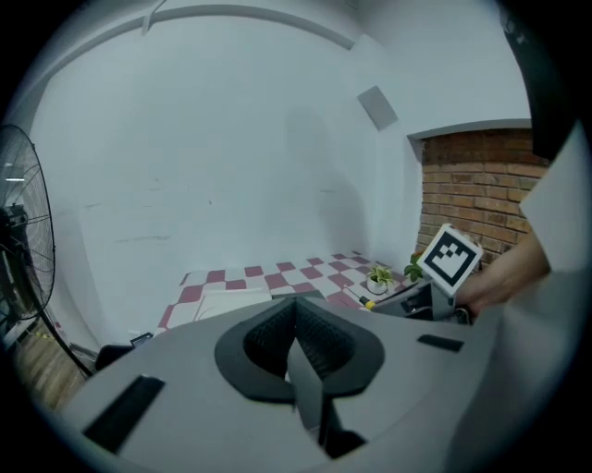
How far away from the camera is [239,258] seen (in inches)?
19.58

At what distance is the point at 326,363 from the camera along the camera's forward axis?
6.9 cm

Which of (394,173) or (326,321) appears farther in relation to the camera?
(394,173)

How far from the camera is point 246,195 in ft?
1.53

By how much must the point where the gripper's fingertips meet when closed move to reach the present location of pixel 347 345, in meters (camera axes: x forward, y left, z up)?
(-0.053, -0.018, -0.003)

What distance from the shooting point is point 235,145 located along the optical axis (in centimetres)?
41.4

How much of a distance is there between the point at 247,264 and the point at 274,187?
1.012 ft

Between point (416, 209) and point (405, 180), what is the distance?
0.21 metres

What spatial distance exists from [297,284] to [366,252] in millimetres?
531

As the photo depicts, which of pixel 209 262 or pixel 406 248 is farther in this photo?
pixel 406 248

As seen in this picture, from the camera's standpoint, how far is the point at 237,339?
2.17 inches

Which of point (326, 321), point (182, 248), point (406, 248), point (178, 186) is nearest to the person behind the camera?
point (326, 321)

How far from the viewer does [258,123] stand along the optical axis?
424 mm

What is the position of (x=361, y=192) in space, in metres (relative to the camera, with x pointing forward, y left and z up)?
(0.664, -0.335, 0.219)

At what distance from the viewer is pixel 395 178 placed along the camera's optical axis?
614 millimetres

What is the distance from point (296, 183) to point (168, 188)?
0.46 m

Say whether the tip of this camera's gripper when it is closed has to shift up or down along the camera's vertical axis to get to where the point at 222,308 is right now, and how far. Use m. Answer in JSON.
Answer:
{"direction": "down", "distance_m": 0.074}

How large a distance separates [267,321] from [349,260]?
0.60 meters

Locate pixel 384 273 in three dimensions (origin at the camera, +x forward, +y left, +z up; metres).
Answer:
(0.352, -0.252, -0.111)

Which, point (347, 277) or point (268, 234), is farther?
point (268, 234)

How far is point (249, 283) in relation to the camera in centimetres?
41.6

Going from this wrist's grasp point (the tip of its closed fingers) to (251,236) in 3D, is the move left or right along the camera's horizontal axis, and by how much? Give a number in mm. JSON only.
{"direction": "left", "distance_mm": 174}

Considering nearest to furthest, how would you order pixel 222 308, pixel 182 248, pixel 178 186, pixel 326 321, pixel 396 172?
pixel 326 321 < pixel 222 308 < pixel 178 186 < pixel 182 248 < pixel 396 172

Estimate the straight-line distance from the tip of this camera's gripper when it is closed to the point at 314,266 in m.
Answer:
0.45

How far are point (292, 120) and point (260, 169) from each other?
25.3cm

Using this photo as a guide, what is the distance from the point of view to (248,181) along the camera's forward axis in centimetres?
45.9

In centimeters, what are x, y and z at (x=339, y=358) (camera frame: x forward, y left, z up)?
(6.1, -2.4, -6.9)
